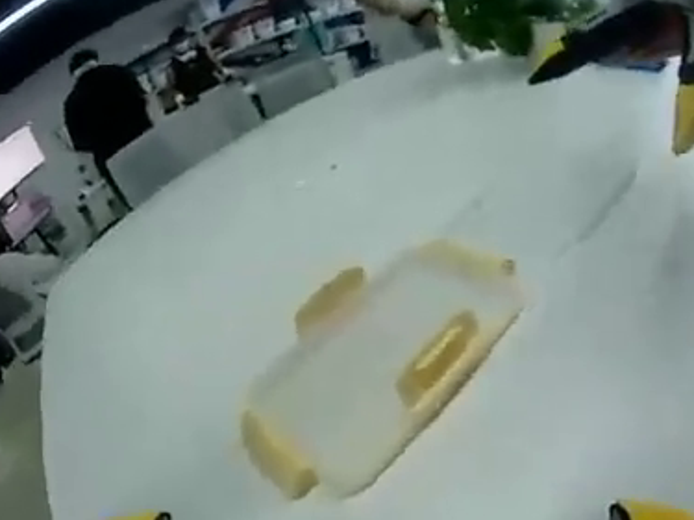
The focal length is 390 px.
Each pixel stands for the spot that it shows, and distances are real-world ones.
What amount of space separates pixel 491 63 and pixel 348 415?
94.9 centimetres

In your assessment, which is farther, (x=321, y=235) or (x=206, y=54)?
(x=206, y=54)

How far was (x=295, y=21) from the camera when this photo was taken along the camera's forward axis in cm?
403.4

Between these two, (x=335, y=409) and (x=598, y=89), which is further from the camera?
(x=598, y=89)

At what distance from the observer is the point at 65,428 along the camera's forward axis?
313mm

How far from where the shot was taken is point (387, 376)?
8.78 inches

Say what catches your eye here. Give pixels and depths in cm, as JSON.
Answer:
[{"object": "white worktop", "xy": [676, 387], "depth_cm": 14.3}]

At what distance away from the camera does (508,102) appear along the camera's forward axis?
56.4cm

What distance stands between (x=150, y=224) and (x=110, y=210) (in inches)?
89.81

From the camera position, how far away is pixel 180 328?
35.8cm

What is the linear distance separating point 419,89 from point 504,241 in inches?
24.55

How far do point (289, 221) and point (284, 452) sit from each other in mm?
294

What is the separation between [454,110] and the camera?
0.594 meters

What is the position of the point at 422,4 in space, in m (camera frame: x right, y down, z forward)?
(0.248, -0.996, 1.254)

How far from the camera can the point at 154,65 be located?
3.719 meters

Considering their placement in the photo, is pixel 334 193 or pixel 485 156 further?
pixel 334 193

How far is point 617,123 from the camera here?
408 mm

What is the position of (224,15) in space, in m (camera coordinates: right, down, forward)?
(-1.545, -3.039, 3.963)
